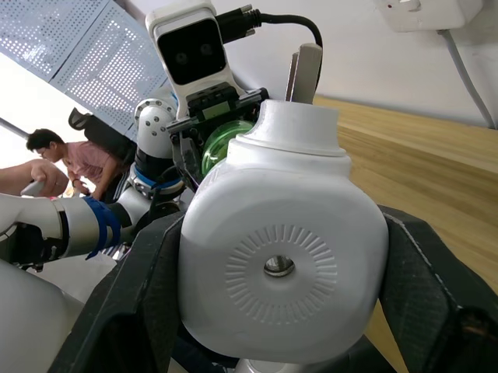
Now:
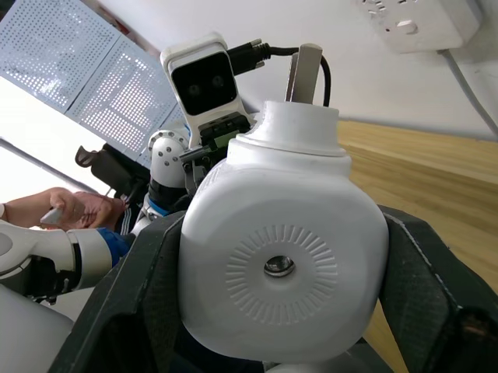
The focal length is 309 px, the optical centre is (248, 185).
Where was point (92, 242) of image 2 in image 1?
[78, 211]
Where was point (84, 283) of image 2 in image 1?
[71, 251]
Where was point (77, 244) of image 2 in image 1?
[63, 212]
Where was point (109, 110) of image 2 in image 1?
[96, 81]
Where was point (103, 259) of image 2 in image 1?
[90, 227]
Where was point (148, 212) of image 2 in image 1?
[134, 182]
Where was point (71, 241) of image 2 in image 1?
[57, 209]
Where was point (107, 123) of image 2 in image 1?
[95, 95]
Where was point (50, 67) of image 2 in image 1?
[34, 31]
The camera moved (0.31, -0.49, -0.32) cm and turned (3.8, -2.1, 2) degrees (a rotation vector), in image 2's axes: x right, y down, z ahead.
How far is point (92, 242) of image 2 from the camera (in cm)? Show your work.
Same point in image 1: (78, 211)
Lens distortion: small
Corrected for the turn = (78, 211) rotated by (-3.8, 2.1, -2) degrees = (92, 237)
Disparity in y = 237 - 242 = -5 px, too small to triangulate
Depth by eye ≈ 34.5 cm
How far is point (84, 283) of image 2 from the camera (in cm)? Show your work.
Same point in image 1: (71, 251)
Lens distortion: small
Corrected for the turn = (71, 251) rotated by (-3.8, 2.1, -2) degrees = (86, 277)
Disparity in y = 277 - 283 = -6 px, too small to triangulate
Depth by eye ≈ 33.1 cm
